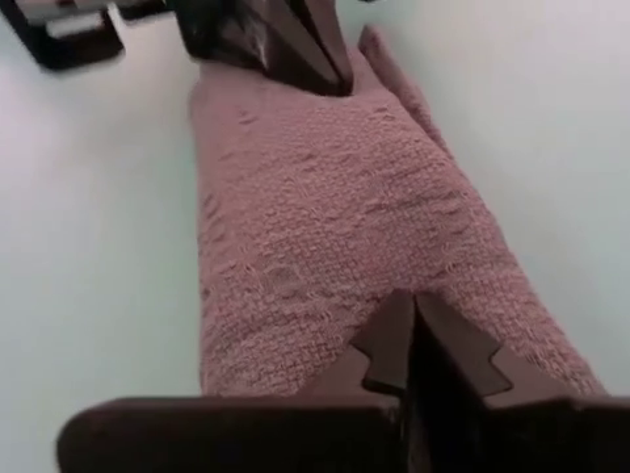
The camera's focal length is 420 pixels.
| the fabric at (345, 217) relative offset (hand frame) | 1.7 cm to the left / 2.2 cm up / 1.0 cm forward |
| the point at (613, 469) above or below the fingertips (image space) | below |
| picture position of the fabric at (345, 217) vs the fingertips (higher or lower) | higher |
